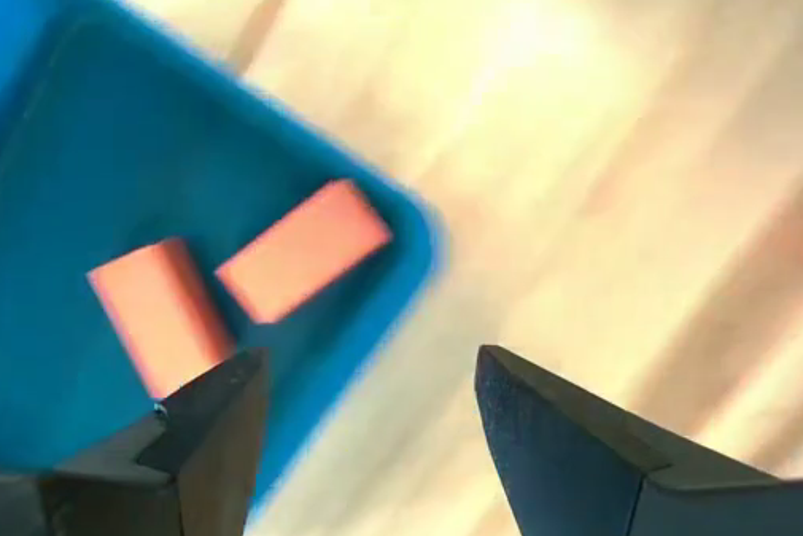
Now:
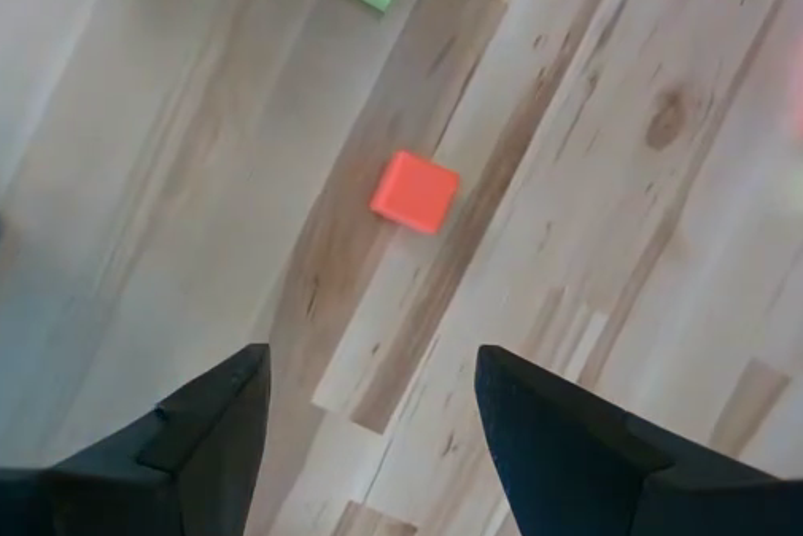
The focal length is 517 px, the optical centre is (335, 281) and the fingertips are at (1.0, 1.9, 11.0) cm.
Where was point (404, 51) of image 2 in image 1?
out of view
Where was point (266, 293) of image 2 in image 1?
[665, 335]
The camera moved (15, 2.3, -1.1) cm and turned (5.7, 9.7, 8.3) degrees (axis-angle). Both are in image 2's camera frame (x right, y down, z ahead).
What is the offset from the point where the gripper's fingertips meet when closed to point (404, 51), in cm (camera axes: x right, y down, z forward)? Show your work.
Same point in image 1: out of view, so can't triangulate
Estimated depth ~ 26.2 cm
Right of the camera = (x - centre x) * depth / focal length = (404 - 335) * 26.2 / 517 = 3.5 cm
Down from the camera = (y - centre y) * depth / focal length = (51 - 281) * 26.2 / 517 = -11.7 cm
From the fingertips = (right, down, depth) - fingertips = (3.5, -11.7, 26.2) - (1.0, 1.9, 11.0) = (2.5, -13.6, 15.2) cm
Between the fingers? no
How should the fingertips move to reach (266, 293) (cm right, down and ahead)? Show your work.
Same point in image 1: (665, 335)
Lens distortion: small
With the camera's turn undone = (665, 335) rotated by (-5.7, -9.7, -8.3) degrees = (563, 342)
Parallax in x = 563 - 266 = 297 px
Pixels from centre = 563 - 335 = 228 px
Depth = (focal length * move right - pixels from centre * move ahead) / parallax = (517 * 15 - 228 * (-1.1)) / 297 = (7755 - (-250.8)) / 297 = 8005.8 / 297 = 27.0 cm
Right of the camera = (x - centre x) * depth / focal length = (266 - 335) * 27.0 / 517 = -3.6 cm
Down from the camera = (y - centre y) * depth / focal length = (293 - 281) * 27.0 / 517 = 0.6 cm
From the fingertips = (right, down, depth) - fingertips = (-3.6, 0.6, 27.0) - (1.0, 1.9, 11.0) = (-4.6, -1.3, 16.0) cm
Between the fingers? no
